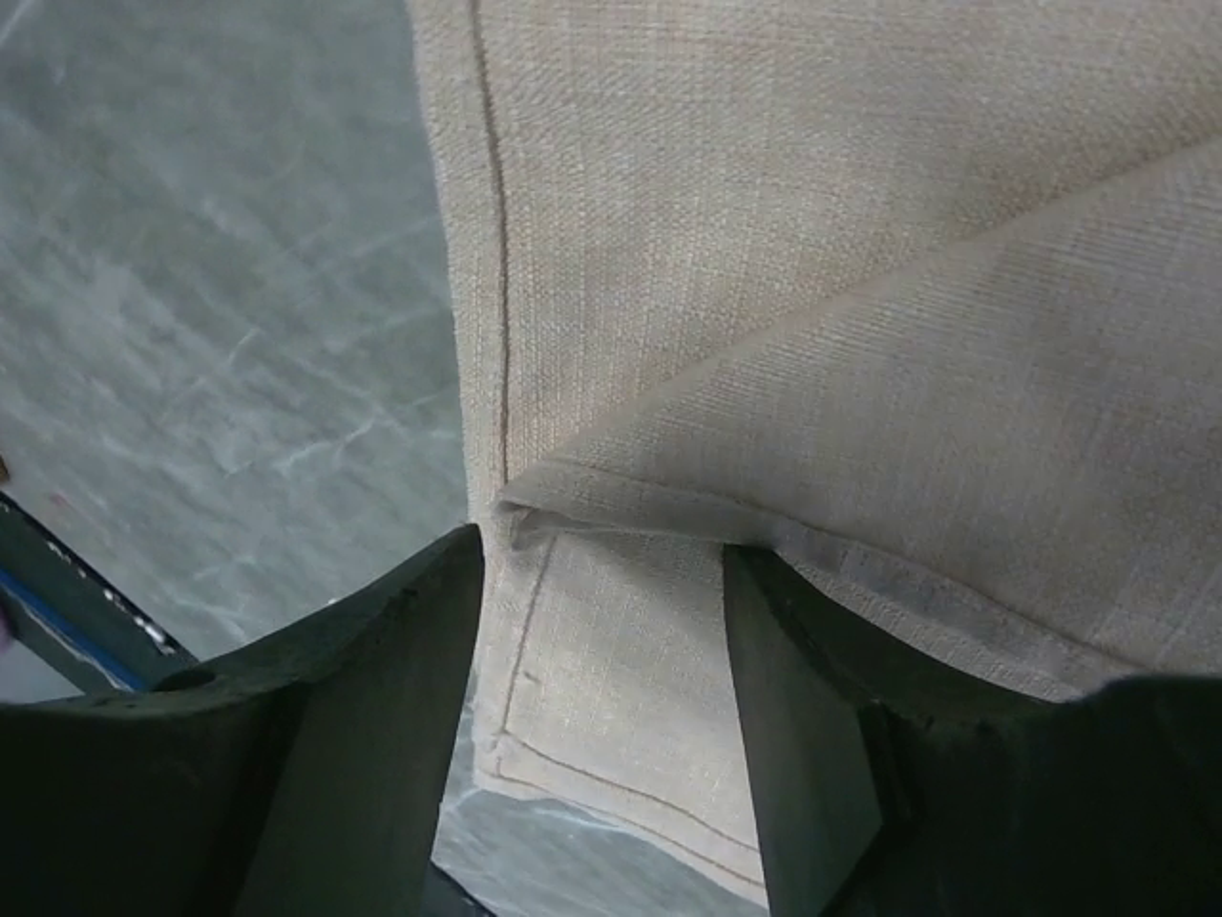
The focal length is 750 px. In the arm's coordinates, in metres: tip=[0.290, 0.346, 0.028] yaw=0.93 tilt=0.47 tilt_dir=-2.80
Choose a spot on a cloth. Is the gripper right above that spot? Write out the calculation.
Cloth: pixel (842, 285)
Where the gripper would land: (613, 526)
Offset right in the image ≈ 0.037 m
Offset up in the image ≈ 0.056 m
Image right, in the arm's axes = (cos(yaw), sin(yaw)) = (cos(0.93), sin(0.93)) = (0.598, 0.802)
Image up, in the arm's axes = (-sin(yaw), cos(yaw)) = (-0.802, 0.598)
Move = offset right × image right + offset up × image up = 0.037 × (0.598, 0.802) + 0.056 × (-0.802, 0.598) = (-0.023, 0.063) m
Target = tip + move = (0.290, 0.346) + (-0.023, 0.063) = (0.267, 0.409) m
Length of the move = √((-0.023)² + 0.063²) = 0.067 m
Lined up (within 0.02 m)? 0.067 ≥ 0.02, so no
